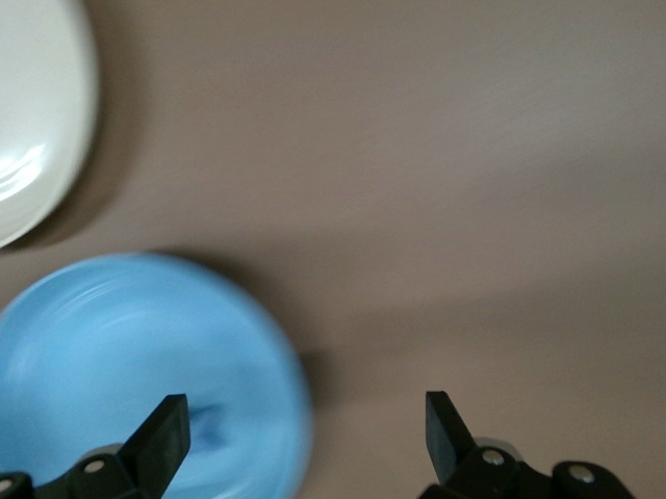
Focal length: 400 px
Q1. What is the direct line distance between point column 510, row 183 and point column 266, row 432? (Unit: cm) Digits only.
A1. 21

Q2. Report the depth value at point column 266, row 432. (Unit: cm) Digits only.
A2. 25

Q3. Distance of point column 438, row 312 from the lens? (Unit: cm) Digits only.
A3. 24

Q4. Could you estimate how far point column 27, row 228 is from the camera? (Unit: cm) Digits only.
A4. 23

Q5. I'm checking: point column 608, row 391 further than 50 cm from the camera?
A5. No.

